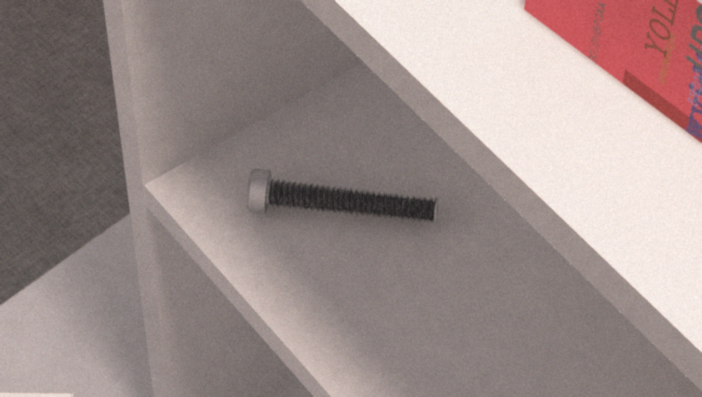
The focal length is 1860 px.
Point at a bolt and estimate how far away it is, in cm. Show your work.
Location: (333, 199)
Edge pixels: (248, 189), (437, 210)
Size in pixels = √((437 − 248)² + (210 − 189)²) = 190 px
Physical size ≈ 6.6 cm
Distance = focal length × physical size / size in pixels = 1860 × 6.6 / 190 = 64.6 cm
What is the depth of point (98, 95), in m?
2.001
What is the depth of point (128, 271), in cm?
87.8
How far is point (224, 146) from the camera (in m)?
0.672
